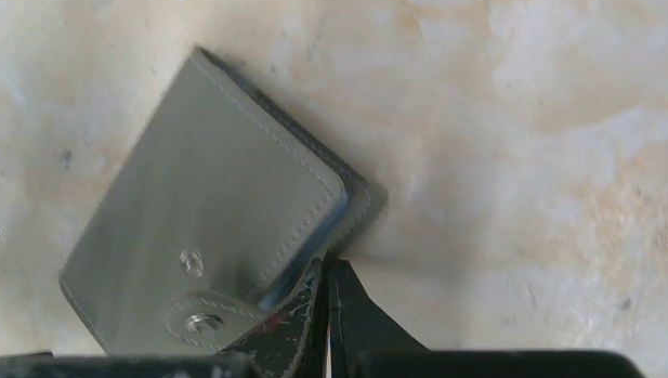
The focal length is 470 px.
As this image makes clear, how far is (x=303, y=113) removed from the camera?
0.517ft

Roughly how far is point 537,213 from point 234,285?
94mm

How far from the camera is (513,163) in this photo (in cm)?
13.9

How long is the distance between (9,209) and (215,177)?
11.7 centimetres

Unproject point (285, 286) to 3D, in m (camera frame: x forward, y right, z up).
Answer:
(0.143, -0.015, -0.030)

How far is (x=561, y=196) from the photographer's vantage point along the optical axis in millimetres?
135

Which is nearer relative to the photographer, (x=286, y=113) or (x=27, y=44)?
(x=286, y=113)

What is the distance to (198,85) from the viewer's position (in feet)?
0.492

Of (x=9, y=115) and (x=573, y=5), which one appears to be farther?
(x=9, y=115)

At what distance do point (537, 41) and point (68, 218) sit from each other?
185mm

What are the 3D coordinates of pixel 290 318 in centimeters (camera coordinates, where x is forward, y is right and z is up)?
(9.4, -0.9, -2.6)

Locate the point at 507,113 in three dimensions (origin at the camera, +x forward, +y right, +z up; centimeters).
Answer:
(13.8, 5.1, 2.2)

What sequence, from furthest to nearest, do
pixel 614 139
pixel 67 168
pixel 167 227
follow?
pixel 67 168 → pixel 167 227 → pixel 614 139

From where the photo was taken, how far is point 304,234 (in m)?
0.136

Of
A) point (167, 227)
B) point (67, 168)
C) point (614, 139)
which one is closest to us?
point (614, 139)

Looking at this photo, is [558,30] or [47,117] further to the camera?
[47,117]

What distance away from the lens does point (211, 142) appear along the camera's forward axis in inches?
5.79

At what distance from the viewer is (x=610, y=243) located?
0.132 m

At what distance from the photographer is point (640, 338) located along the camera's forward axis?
0.430ft

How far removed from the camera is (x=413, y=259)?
0.150m

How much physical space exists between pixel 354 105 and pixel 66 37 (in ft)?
0.395

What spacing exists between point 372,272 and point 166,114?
0.280 feet

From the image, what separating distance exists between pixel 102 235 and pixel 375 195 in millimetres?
97
